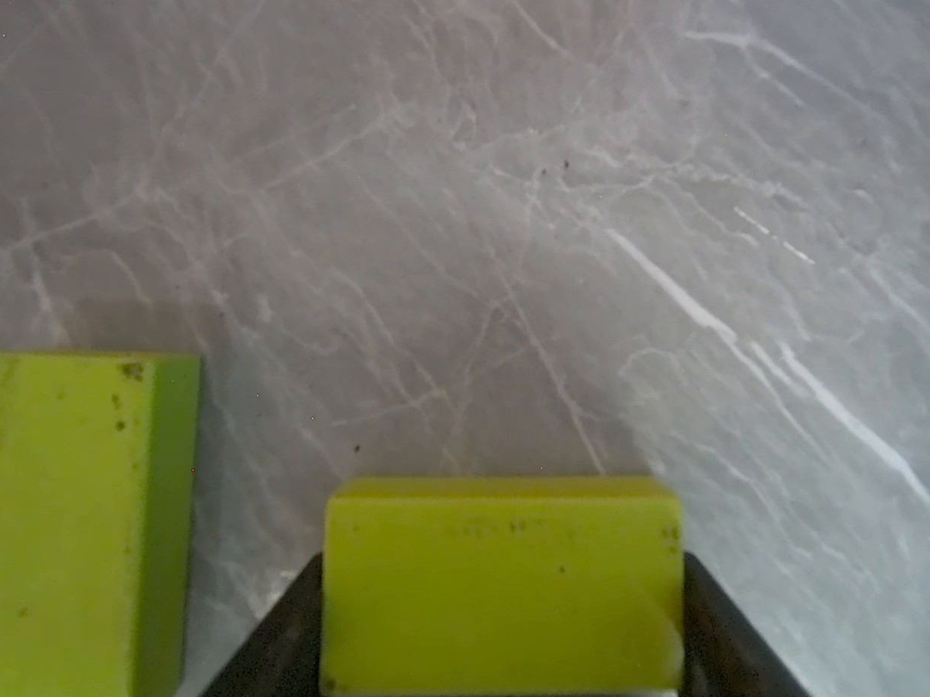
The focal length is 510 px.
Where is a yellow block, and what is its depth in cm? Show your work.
Pixel: (500, 587)
Edge pixels: (323, 587), (682, 586)
Size in pixels = sqrt((682 - 323)**2 + (587 - 586)**2) = 359 px
True size ~ 5.8 cm
Depth = focal length * true size / size in pixels = 510 * 5.8 / 359 = 8.2 cm
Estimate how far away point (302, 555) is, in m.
0.099
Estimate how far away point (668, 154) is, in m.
0.103
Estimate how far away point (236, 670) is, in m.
0.067
